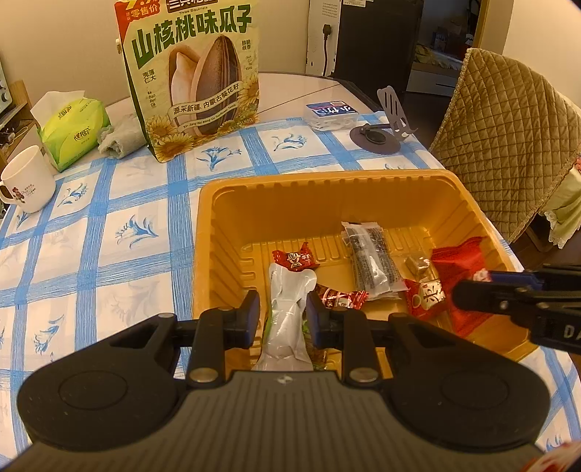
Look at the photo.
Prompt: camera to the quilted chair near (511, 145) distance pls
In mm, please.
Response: Roughly 521 mm from the viewpoint.

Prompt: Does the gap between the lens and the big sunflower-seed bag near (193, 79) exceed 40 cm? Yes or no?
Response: no

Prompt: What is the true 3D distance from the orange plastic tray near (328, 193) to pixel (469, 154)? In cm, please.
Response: I get 66.9 cm.

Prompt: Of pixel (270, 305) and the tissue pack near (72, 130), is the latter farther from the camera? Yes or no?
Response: yes

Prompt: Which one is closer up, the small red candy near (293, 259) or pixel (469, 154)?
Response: It looks like the small red candy near (293, 259) is nearer.

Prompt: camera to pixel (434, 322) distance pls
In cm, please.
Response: Somewhere near 22.5 cm.

